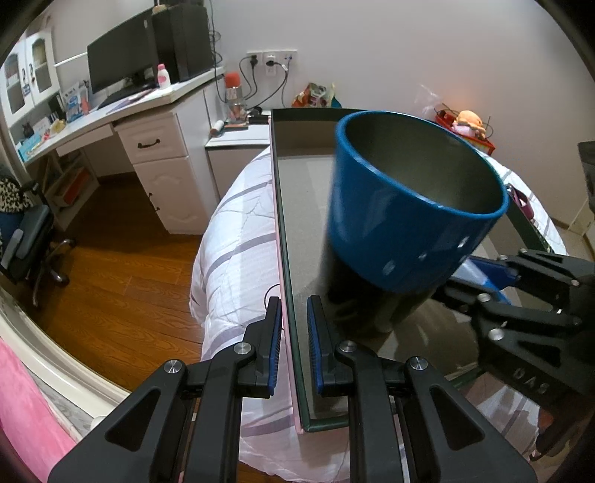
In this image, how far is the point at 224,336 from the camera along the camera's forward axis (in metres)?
0.14

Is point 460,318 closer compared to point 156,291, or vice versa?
point 460,318

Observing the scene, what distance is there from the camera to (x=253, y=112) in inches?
39.06

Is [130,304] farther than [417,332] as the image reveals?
Yes

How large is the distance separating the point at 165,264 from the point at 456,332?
114.4cm

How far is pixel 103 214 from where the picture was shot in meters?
1.26

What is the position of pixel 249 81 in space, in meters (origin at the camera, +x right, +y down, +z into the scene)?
(-0.214, -0.829, 0.943)

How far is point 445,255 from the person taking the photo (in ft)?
0.19

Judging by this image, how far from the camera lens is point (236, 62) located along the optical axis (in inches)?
33.77

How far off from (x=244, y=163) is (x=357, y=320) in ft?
3.10

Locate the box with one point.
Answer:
(283, 230)

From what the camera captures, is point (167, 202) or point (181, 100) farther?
point (167, 202)

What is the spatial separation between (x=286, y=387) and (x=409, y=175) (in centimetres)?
13.3

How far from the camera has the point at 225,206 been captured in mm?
218

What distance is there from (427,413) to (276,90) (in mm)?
1255

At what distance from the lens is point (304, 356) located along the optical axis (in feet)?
0.41

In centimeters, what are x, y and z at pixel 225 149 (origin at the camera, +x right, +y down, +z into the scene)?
(-27.7, -39.8, 88.1)

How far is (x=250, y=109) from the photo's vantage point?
40.48 inches
